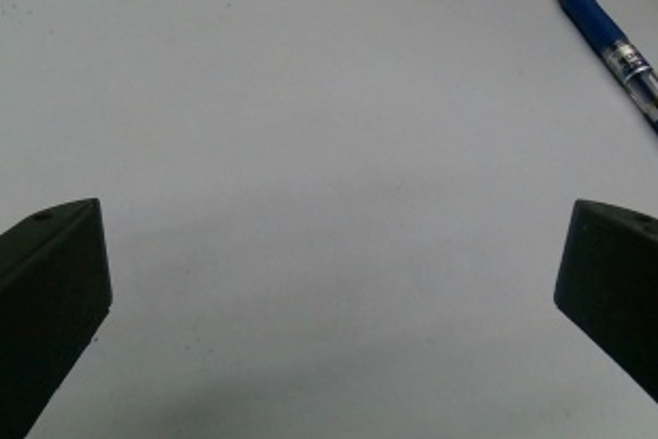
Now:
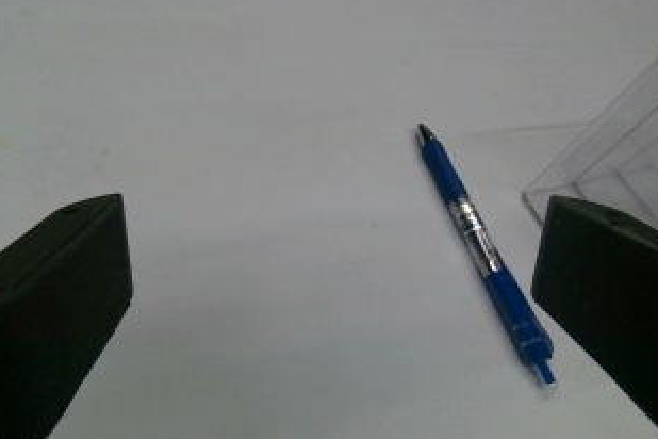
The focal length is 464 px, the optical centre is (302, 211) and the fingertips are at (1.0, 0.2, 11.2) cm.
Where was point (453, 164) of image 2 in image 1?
[605, 9]
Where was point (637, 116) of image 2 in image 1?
out of view
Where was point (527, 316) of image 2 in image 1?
out of view
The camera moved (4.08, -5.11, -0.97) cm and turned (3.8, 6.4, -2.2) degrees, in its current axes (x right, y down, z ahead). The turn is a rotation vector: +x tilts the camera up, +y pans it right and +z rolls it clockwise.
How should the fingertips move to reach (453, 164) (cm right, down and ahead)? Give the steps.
Same point in image 1: (605, 9)
Lens distortion: small
Corrected for the turn = (605, 9) rotated by (-3.8, -6.4, 2.2) degrees = (536, 66)
Shift in y = 66 − 164 = -98 px
Pixels from centre = 66 − 211 = -145 px
Depth = (focal length × move down − pixels from centre × move ahead) / shift = (464 × (-5.11) − (-145) × (-0.97)) / (-98) = (-2371.04 − 140.65) / (-98) = -2511.69 / (-98) = 25.6 cm
Right of the camera = (x − centre x) × depth / focal length = (453 − 302) × 25.6 / 464 = 8.3 cm
Down from the camera = (y − centre y) × depth / focal length = (164 − 211) × 25.6 / 464 = -2.6 cm
Offset = (right, down, depth) − fingertips = (8.3, -2.6, 25.6) − (1.0, 0.2, 11.2) = (7.3, -2.8, 14.4) cm
Would closing now pinch that exact spot? no
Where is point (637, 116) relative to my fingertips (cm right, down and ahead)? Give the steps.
Same point in image 1: out of view, so can't triangulate
Depth by eye ≈ 19.7 cm
Right of the camera ≈ 14.4 cm
Down from the camera ≈ -4.1 cm
Offset = (right, down, depth) − fingertips = (14.4, -4.1, 19.7) − (1.0, 0.2, 11.2) = (13.4, -4.3, 8.5) cm
Would closing now pinch that exact spot? no
